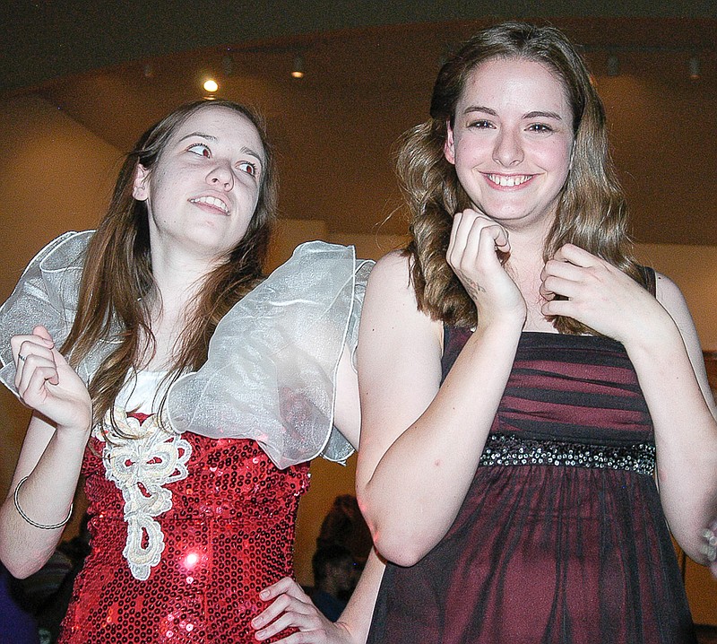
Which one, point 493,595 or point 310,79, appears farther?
point 310,79

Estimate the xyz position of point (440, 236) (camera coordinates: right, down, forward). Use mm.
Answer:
(147, -153, 1663)

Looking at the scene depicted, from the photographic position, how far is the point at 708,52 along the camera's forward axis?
5.19 metres

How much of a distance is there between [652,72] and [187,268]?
4.27 meters

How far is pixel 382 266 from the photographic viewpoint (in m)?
1.63

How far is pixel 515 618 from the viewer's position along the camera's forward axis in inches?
53.6

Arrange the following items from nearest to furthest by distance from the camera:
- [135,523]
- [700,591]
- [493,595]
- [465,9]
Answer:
[493,595], [135,523], [465,9], [700,591]

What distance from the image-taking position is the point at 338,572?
4.37 meters

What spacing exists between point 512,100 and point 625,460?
0.62m

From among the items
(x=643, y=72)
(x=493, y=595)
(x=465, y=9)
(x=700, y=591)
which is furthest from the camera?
(x=700, y=591)

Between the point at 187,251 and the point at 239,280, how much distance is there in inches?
4.9

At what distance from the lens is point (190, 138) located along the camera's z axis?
2.00 metres

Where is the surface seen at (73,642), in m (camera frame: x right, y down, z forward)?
(-0.51, 0.58, 1.67)

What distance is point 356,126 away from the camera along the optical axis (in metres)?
6.40

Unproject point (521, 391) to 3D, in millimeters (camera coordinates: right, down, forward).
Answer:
(258, 110, 1472)

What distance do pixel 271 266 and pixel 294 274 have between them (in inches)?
160

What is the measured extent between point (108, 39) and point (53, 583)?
3.01 metres

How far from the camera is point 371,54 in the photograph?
5309 millimetres

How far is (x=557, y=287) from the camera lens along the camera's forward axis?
1.46m

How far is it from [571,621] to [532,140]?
758mm

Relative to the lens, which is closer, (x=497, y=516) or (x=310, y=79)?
(x=497, y=516)

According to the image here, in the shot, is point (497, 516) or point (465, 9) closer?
point (497, 516)

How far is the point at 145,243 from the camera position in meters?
2.15
